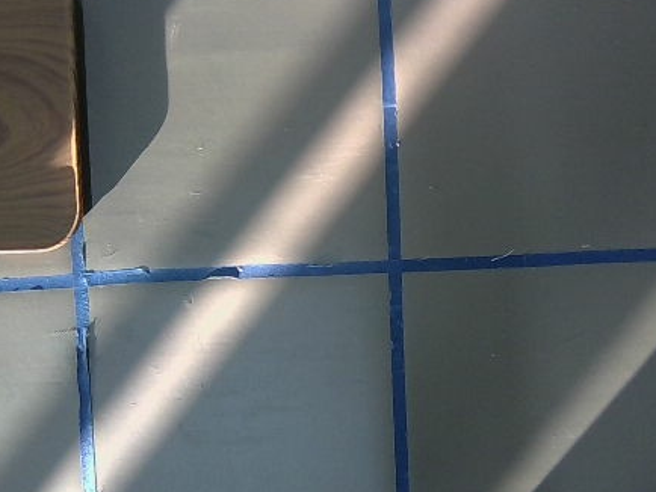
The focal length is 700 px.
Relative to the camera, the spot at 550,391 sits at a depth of 0.531 meters.
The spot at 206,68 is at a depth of 0.538 meters.
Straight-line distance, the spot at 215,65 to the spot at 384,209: 0.169 meters.
